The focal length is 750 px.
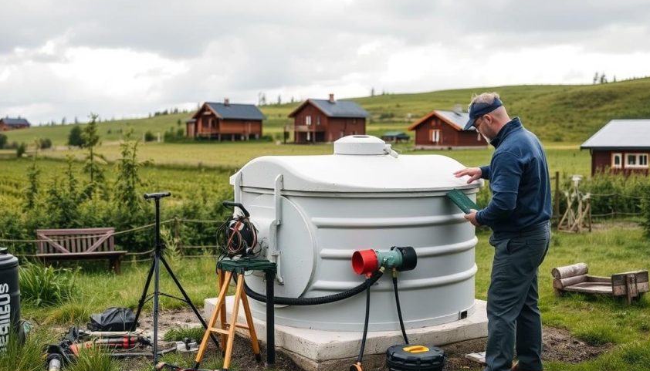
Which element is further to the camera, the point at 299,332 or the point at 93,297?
the point at 93,297

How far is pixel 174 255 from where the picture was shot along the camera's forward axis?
1330cm

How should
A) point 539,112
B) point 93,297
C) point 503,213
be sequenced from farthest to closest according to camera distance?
point 539,112, point 93,297, point 503,213

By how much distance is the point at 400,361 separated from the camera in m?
5.80

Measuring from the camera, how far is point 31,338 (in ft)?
22.2

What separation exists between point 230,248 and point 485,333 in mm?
2647

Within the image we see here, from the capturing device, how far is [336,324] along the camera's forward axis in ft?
22.4

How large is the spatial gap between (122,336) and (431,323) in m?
3.00

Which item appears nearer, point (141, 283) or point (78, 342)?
point (78, 342)

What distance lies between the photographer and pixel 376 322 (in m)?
6.82

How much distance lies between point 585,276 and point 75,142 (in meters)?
69.4

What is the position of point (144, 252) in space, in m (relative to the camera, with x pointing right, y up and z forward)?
(-3.44, -1.28, 14.29)

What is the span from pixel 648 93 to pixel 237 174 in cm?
6900

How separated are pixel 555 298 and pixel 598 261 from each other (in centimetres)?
451

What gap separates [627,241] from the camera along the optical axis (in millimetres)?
16120

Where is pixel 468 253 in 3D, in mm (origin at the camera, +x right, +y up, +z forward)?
(1428, -674, 7450)

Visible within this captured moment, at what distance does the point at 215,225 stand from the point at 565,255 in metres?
6.99

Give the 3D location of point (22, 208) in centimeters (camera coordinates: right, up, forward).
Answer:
(-640, -49, 1583)

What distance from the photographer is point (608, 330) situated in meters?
7.86

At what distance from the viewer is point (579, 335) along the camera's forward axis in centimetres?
786

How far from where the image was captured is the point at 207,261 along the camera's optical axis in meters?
13.3

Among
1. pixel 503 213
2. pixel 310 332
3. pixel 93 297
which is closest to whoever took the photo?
pixel 503 213

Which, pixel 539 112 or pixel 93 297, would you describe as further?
pixel 539 112
